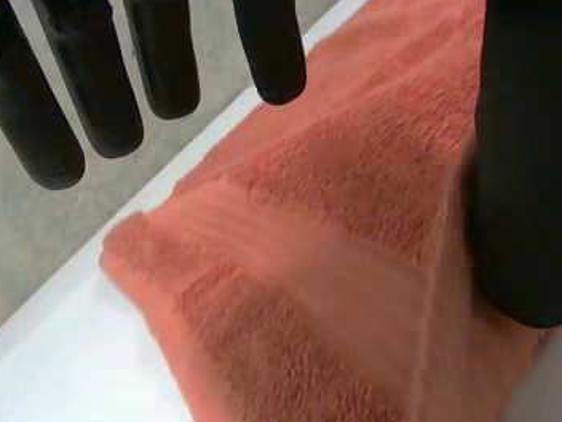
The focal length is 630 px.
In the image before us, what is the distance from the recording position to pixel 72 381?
31.4 cm

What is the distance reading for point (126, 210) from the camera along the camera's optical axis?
1.920 feet

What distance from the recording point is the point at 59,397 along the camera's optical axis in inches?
12.28

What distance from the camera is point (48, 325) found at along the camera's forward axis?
44.3 centimetres

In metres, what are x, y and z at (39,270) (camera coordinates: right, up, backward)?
(-0.238, -0.059, -0.605)

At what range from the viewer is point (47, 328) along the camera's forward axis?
1.439 ft

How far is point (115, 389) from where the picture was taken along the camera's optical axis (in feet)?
0.876

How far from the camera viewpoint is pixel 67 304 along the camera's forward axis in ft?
1.470

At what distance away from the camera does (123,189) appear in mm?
611

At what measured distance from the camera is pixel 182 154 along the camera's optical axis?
0.600 m
